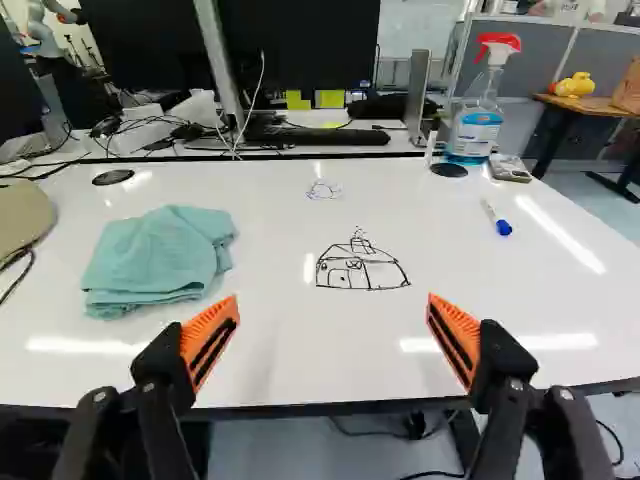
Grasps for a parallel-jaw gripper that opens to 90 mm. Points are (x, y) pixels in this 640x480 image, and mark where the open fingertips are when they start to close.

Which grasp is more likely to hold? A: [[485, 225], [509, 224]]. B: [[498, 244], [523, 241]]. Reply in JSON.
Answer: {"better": "A", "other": "misses"}

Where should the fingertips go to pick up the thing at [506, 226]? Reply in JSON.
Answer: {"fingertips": [[494, 231], [515, 234]]}

